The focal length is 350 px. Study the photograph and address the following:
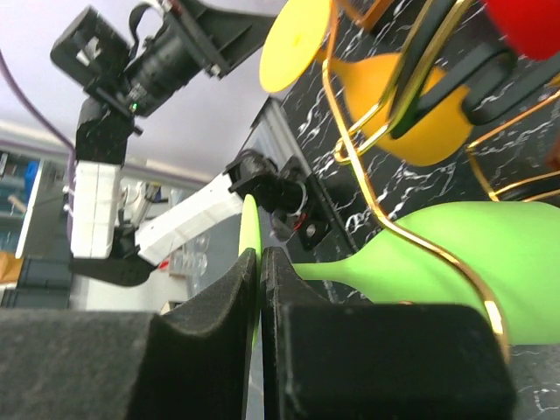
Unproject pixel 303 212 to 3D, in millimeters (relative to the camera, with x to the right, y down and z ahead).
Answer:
(40, -2, 619)

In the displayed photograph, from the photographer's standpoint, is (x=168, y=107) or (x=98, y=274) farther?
(x=168, y=107)

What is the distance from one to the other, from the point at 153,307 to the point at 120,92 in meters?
2.163

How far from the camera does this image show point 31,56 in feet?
2.060

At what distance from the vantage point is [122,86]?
396 millimetres

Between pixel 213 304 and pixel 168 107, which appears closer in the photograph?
pixel 213 304

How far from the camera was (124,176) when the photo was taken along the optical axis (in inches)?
32.48

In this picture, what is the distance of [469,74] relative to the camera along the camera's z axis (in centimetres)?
14.9

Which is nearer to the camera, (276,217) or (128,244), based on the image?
(128,244)

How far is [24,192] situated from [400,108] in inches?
118.06

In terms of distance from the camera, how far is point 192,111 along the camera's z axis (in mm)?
794

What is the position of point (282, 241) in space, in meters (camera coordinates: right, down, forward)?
(0.003, 0.054, 0.671)

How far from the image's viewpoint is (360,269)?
17.5cm

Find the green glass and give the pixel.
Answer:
(499, 263)

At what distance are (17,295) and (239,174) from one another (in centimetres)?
214.5

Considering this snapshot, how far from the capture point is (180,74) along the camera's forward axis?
0.396 metres

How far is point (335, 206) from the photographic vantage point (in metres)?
0.565

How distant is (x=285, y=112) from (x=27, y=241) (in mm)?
708
